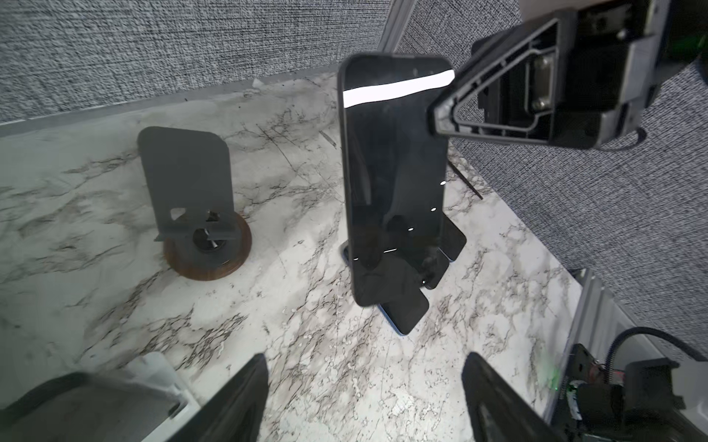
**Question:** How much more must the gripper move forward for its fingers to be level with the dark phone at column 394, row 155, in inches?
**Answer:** 3 inches.

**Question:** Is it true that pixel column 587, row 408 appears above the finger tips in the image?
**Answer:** No.

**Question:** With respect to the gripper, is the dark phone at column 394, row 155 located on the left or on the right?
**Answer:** Right.

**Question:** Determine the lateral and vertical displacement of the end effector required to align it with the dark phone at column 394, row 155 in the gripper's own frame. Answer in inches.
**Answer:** Right by 1 inch, up by 2 inches.

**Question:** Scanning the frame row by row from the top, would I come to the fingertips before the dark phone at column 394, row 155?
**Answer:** No.

